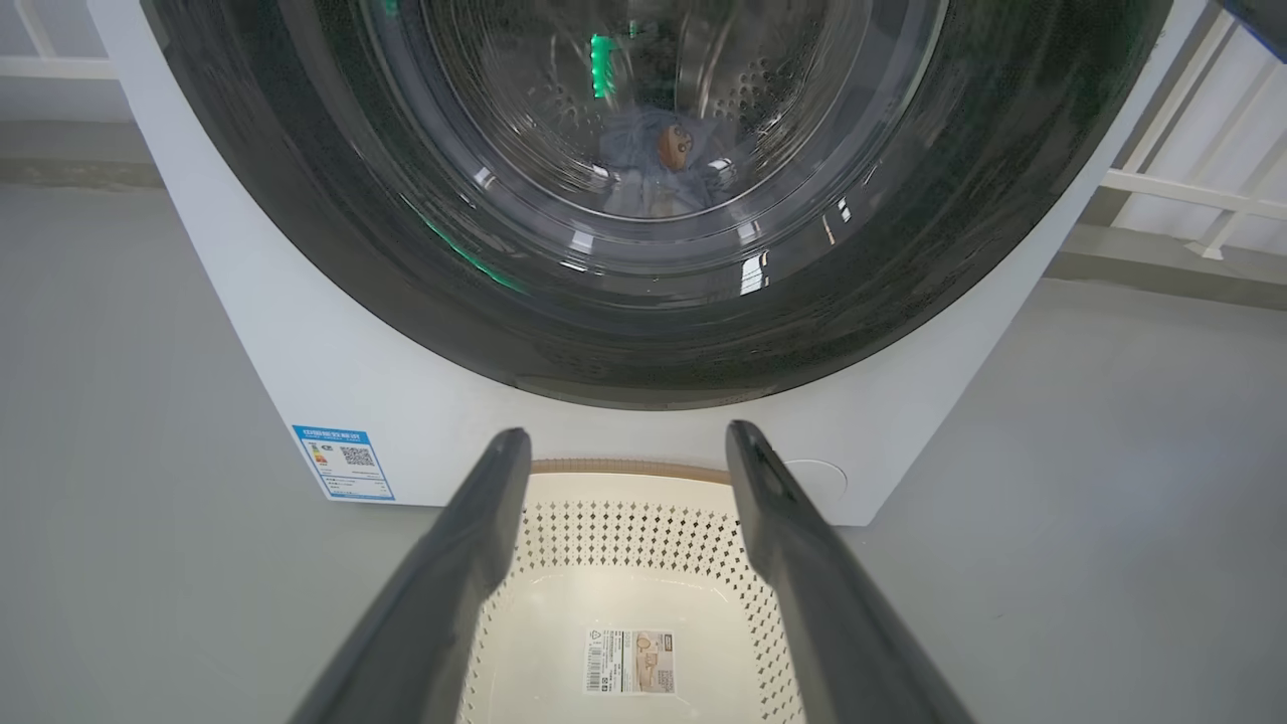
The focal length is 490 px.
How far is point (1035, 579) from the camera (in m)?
0.51
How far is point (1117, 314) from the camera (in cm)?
103.9
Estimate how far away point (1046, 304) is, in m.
1.04
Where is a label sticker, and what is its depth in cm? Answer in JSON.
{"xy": [627, 655], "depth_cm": 42.1}
